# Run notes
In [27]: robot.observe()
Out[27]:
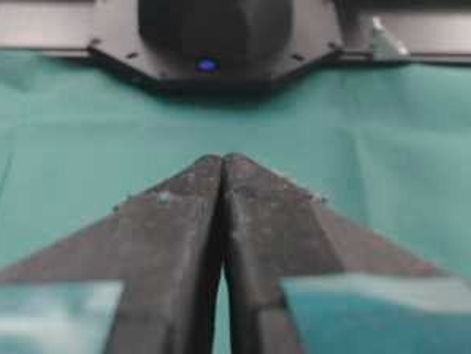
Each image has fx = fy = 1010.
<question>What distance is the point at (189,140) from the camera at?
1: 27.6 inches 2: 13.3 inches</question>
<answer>1</answer>
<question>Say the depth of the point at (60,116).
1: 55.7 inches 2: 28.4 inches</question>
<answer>2</answer>
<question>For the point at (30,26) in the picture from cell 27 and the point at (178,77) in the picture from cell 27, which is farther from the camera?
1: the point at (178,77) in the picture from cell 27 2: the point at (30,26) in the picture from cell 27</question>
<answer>2</answer>
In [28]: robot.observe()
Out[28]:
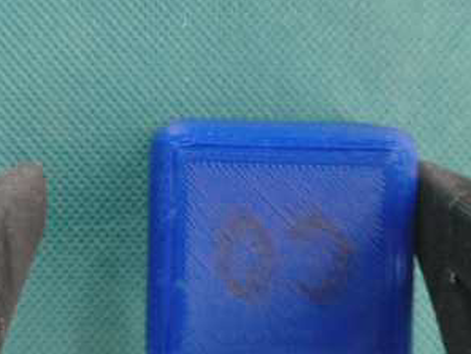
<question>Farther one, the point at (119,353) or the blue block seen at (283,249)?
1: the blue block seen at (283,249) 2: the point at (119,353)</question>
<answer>2</answer>
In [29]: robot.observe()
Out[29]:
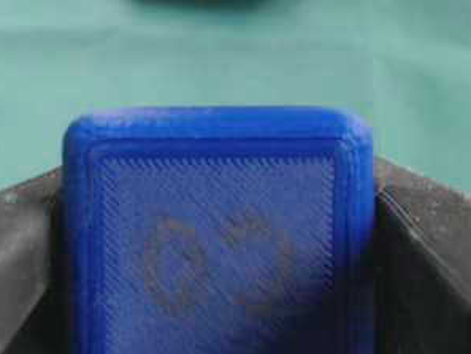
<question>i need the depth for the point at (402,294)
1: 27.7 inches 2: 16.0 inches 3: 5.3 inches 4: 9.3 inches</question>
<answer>3</answer>
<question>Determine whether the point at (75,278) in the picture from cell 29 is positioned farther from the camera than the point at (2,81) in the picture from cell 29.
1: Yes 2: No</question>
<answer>2</answer>
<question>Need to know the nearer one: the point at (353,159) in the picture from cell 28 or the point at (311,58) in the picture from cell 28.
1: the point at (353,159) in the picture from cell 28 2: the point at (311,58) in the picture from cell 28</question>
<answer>1</answer>
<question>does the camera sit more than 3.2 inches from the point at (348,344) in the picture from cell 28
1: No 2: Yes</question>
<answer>2</answer>
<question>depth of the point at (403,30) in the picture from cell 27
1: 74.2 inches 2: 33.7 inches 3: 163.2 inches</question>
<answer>2</answer>
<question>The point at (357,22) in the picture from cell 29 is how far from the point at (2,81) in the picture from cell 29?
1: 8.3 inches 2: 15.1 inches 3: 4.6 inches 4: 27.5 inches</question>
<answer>1</answer>
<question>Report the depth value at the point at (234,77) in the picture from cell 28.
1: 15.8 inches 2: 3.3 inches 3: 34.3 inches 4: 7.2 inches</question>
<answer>4</answer>
